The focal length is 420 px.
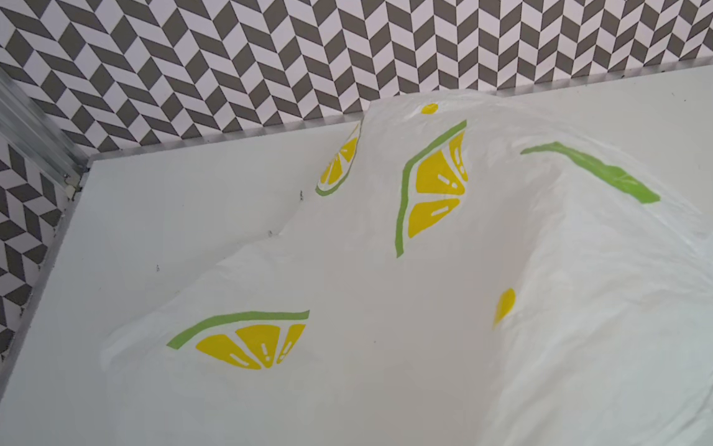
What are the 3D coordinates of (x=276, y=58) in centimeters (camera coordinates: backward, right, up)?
(-50.0, -8.1, 16.8)

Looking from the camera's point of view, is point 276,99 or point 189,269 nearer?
point 189,269

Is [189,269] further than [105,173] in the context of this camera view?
No

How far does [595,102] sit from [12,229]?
0.648m

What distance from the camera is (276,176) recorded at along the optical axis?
1.583ft

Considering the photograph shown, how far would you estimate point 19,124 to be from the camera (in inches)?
20.72

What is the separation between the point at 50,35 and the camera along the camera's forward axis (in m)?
0.492

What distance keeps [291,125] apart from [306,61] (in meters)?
0.081

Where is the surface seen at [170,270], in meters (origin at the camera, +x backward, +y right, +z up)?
(-0.440, -0.172, -0.046)

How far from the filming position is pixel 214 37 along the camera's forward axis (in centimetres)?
48.7

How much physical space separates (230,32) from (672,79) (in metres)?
0.521

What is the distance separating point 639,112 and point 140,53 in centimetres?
55.6

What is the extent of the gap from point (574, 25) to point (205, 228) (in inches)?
18.29

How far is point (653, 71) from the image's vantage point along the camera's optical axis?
1.608 feet

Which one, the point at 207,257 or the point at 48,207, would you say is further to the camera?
the point at 48,207

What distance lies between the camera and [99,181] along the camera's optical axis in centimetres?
52.7

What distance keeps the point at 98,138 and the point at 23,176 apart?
8.2 centimetres

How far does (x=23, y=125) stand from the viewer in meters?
0.529

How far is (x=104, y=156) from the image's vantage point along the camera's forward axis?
0.575 m

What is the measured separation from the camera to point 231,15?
0.470 metres

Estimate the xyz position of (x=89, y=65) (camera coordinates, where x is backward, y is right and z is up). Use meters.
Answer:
(-0.513, -0.271, 0.152)
